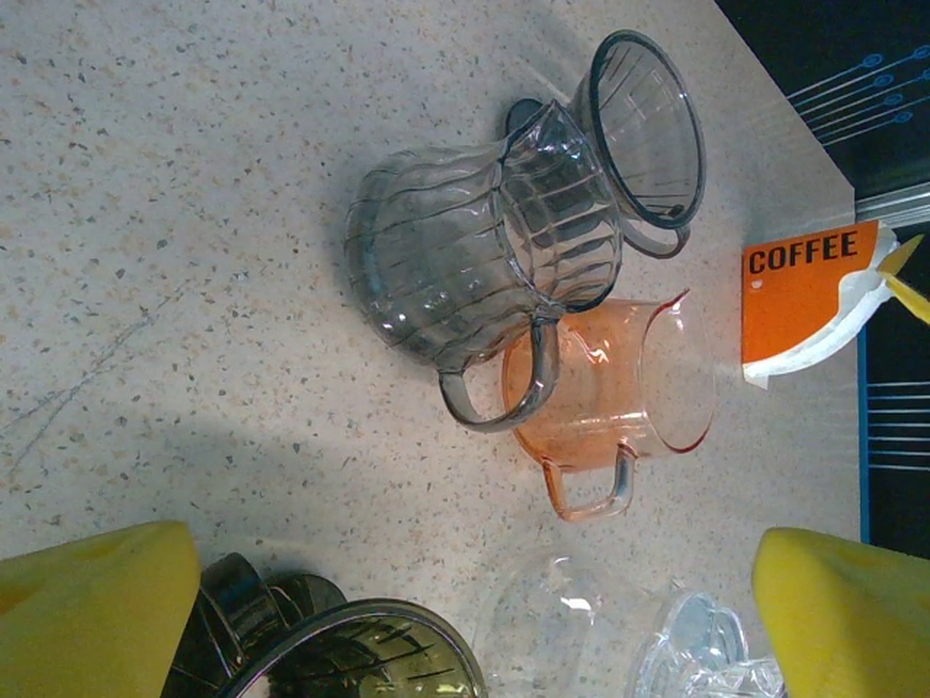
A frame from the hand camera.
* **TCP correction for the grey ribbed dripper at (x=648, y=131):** 10.3 cm right, then 3.5 cm up
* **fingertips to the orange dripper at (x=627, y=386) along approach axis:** 15.9 cm
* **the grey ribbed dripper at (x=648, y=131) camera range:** 33.5 cm
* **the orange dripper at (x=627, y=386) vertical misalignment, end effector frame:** 6.2 cm down
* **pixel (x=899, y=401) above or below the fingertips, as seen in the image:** above
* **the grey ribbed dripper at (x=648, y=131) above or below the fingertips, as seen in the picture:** above
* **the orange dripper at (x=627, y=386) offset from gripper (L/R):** 7.1 cm right
